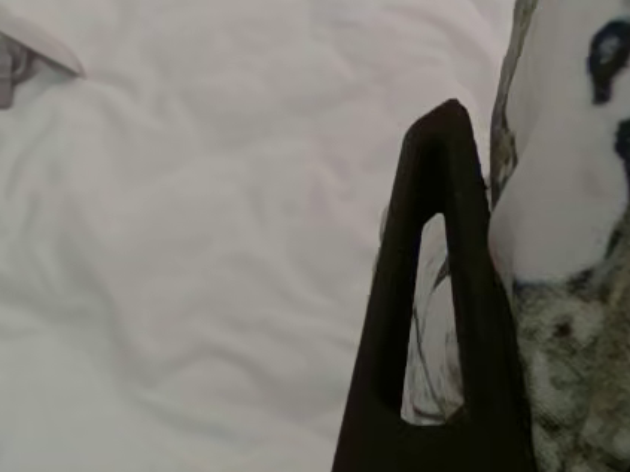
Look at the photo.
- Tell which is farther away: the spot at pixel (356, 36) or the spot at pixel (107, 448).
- The spot at pixel (356, 36)
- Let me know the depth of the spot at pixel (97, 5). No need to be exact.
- 74cm
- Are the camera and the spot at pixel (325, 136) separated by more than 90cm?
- Nope
